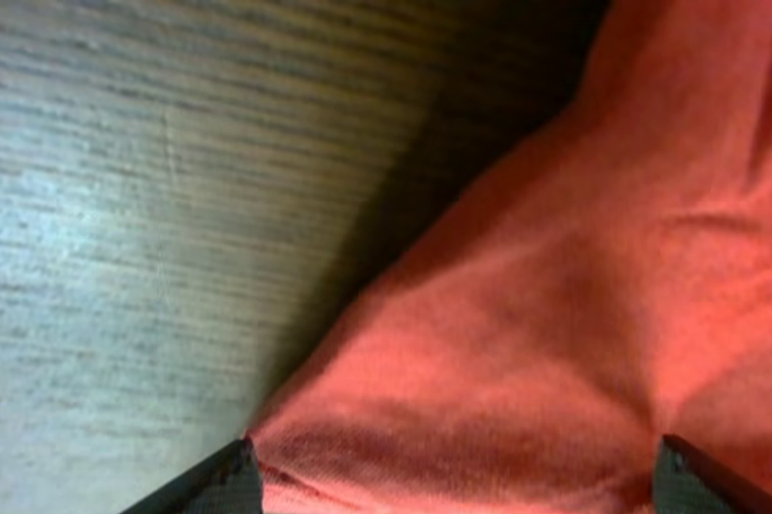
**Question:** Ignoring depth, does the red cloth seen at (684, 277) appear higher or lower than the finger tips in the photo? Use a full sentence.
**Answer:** The red cloth seen at (684, 277) is higher in the photo.

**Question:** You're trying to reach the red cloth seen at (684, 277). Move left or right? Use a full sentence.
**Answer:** In the photo, the red cloth seen at (684, 277) is found to the right of the gripper.

